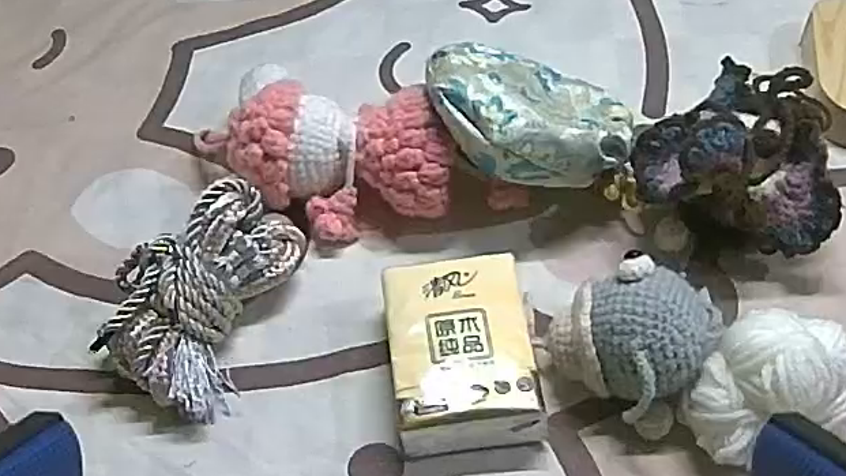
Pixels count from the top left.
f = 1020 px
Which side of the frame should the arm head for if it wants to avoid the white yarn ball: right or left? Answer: left
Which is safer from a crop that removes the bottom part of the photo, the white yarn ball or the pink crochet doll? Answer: the pink crochet doll
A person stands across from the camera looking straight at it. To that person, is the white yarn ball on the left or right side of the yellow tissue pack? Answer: left
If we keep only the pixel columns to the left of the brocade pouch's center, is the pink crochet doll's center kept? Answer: yes
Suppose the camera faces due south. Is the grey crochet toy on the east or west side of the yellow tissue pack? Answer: west
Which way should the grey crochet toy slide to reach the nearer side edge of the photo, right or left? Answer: right
